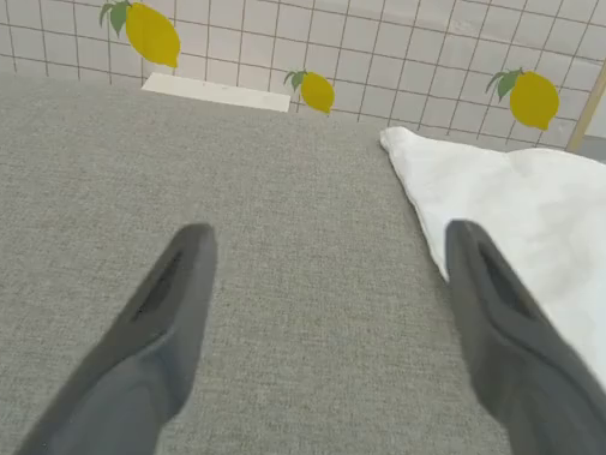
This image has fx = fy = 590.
The spot at pixel (477, 28) and the spot at pixel (205, 430): which one is nearer to the camera? Answer: spot at pixel (205, 430)
The spot at pixel (415, 97) and the spot at pixel (30, 334): which one is nearer to the camera? Answer: spot at pixel (30, 334)
The spot at pixel (370, 316) and the spot at pixel (251, 63): which one is nearer to the camera? Answer: spot at pixel (370, 316)
How far away from the viewer does the spot at pixel (59, 53) sit? In inches, please. Answer: 35.3
how far is it the spot at pixel (30, 334) to the spot at pixel (59, 53)
In inches, please. Answer: 31.3
